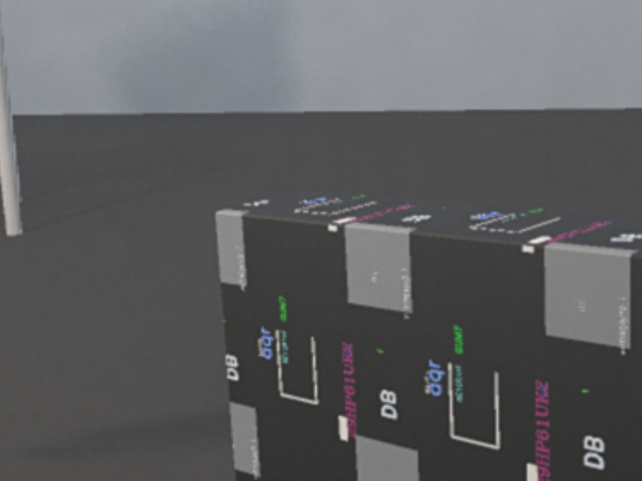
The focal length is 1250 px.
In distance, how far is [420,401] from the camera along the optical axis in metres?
0.472

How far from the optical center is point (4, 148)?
7.268 ft

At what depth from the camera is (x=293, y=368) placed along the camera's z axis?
0.513 meters

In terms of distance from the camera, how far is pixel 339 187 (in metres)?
2.541
